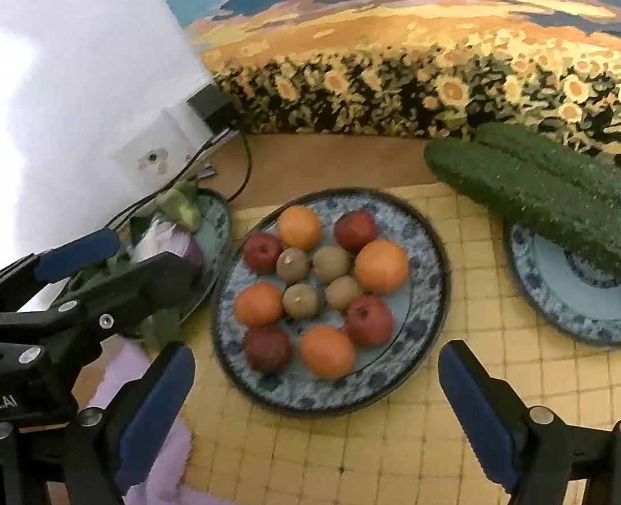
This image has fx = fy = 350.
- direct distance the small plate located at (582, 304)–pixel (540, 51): 0.177 meters.
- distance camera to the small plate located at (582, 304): 0.168 meters.
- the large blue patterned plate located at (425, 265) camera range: 0.224 meters.
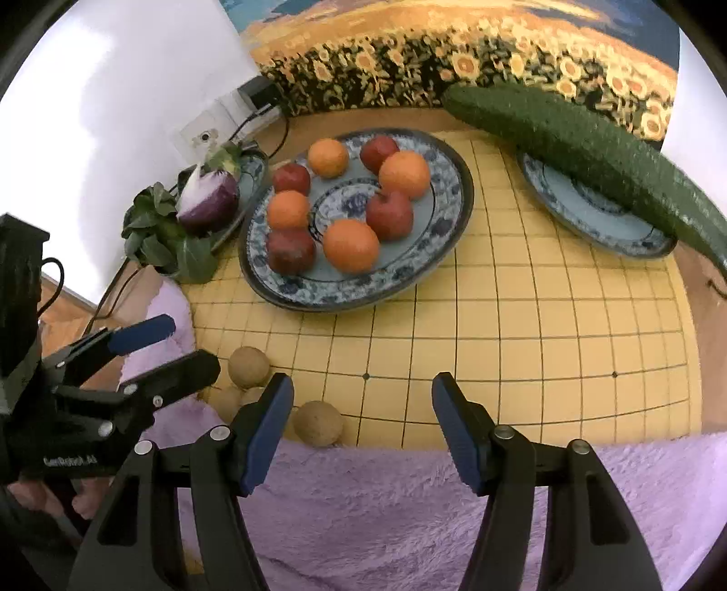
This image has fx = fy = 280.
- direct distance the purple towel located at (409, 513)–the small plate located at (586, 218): 0.206 meters.
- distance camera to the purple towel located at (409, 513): 0.102 meters.
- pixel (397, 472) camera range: 0.114 meters.
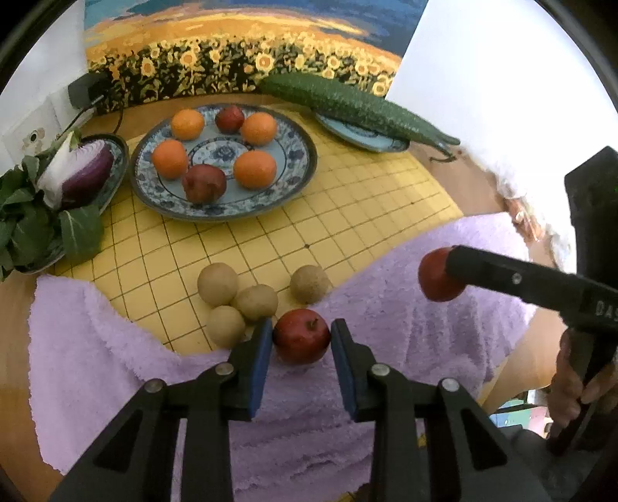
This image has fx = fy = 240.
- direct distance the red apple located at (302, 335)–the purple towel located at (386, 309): 0.078 meters.
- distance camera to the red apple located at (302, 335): 0.113 meters.
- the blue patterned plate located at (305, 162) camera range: 0.206 meters.
